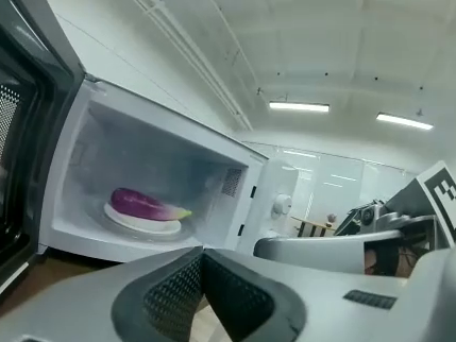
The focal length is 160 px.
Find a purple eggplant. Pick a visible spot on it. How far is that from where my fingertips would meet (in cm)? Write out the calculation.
Where the fingertips would meet: at (218, 237), depth ≈ 11.0 cm
Purple eggplant: at (128, 202), depth ≈ 26.4 cm
Ahead = object depth − fingertip depth = 26.4 − 11.0 = 15.4 cm
Right of the fingertips ≈ -15.0 cm
Down from the fingertips ≈ 1.4 cm
Distance = √(ahead² + right² + down²) = √(15.4² + (-15.0)² + 1.4²) = 21.5 cm
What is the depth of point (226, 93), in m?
3.128
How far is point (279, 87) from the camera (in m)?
3.459
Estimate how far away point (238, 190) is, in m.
0.296
